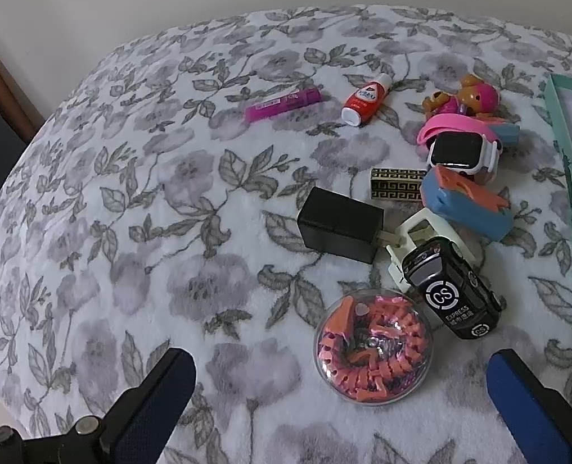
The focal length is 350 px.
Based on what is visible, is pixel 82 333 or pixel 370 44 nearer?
pixel 82 333

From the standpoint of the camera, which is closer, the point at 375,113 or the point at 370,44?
the point at 375,113

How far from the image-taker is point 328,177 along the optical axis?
0.956 ft

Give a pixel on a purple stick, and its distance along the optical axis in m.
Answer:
(284, 104), 0.348 m

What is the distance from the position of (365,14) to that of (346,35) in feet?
0.244

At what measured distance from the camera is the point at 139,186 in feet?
1.156

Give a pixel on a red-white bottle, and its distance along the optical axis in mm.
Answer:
[366,99], 307 mm

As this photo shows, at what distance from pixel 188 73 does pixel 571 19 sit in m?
0.605

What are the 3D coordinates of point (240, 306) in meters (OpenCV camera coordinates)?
(-0.034, 0.054, 0.250)

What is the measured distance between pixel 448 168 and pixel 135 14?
2.560 feet

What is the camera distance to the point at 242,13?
0.570m

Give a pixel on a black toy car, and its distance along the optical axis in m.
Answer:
(453, 291), 0.166 m

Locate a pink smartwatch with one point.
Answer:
[462, 148]

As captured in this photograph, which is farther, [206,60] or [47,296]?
[206,60]

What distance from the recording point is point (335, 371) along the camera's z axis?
184mm

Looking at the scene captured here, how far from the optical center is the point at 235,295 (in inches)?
10.07

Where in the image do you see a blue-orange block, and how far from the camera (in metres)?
(467, 201), 0.199 metres

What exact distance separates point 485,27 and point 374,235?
0.406 meters

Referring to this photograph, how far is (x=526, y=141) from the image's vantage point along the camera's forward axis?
26.0 centimetres

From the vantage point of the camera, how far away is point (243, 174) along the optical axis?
31.8 cm

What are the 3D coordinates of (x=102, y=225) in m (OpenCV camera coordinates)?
(-0.202, -0.010, 0.340)

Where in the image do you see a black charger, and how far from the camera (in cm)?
(341, 224), 21.9 cm

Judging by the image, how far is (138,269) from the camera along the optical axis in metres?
0.293
